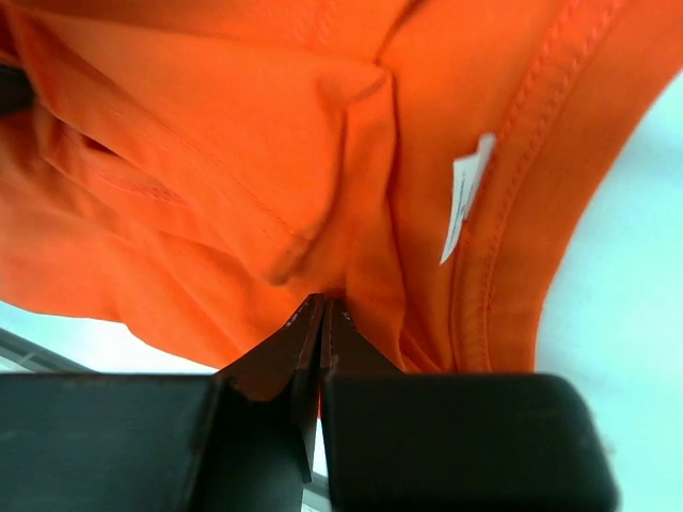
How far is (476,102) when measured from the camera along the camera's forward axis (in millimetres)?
112

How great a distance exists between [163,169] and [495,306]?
124mm

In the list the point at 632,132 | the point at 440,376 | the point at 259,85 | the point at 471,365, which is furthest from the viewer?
the point at 471,365

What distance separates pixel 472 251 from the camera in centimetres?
13.2

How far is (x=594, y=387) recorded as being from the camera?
14.3cm

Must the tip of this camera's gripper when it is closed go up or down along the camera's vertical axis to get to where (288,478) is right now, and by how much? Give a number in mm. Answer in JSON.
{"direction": "down", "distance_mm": 19}

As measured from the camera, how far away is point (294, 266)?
150 millimetres

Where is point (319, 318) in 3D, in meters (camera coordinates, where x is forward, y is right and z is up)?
(0.120, -0.006, -0.016)

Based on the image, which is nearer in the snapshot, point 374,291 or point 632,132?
point 632,132

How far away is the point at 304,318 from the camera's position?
0.12 metres

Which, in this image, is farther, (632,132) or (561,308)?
(561,308)

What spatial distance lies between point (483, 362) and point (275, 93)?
0.11 m

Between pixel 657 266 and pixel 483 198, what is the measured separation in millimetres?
51

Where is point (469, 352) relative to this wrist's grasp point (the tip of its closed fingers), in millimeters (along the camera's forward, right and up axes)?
(1, 52, -16)

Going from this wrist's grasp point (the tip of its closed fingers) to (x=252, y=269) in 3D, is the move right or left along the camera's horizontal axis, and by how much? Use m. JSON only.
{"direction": "left", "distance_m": 0.026}

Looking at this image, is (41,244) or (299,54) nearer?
(299,54)

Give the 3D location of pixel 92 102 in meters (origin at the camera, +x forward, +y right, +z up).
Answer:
(0.146, -0.088, 0.057)

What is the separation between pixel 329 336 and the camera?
104 mm

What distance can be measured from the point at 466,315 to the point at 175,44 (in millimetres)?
128

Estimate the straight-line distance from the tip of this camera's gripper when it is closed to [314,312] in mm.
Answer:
25

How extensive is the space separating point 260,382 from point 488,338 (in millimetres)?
96

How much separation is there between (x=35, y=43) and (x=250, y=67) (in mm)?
82

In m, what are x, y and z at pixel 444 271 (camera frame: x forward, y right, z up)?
(0.139, 0.034, -0.003)

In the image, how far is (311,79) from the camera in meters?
0.12

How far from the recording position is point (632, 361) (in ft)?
0.44

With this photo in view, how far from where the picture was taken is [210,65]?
0.13 m

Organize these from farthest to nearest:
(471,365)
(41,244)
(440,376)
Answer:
(41,244) → (471,365) → (440,376)
